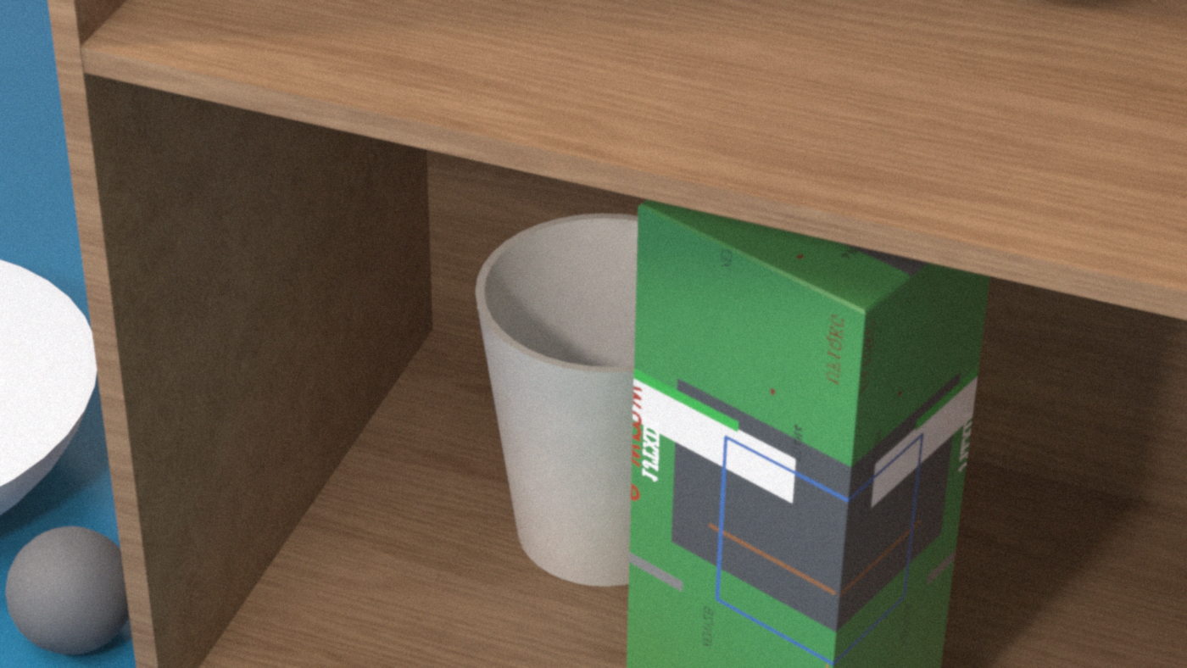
The straight-line distance between the ball @ (68, 591) and the spot at pixel (426, 315) is 20.9 centimeters.
The range from the camera to the spot at pixel (1164, 320) is 94.0 centimeters.
The spot at pixel (60, 180) and the spot at pixel (1139, 316) are 47.5 centimeters apart.
From the viewpoint of this photo, the ball @ (68, 591) is 90.6 centimeters away.
In this image, the depth of the spot at pixel (487, 280) is roughly 91.5 centimeters.
